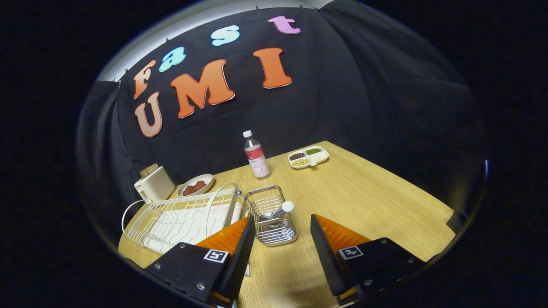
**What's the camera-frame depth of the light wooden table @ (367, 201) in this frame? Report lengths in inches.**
10 inches from the camera.

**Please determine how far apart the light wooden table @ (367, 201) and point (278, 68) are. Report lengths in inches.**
roughly 31 inches

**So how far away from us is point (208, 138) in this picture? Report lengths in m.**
About 0.72 metres.

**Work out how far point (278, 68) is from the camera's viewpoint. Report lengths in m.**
Point (278, 68) sits about 0.63 metres away.

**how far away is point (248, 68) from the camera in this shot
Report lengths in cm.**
Approximately 62 centimetres.

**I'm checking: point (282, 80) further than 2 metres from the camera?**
no

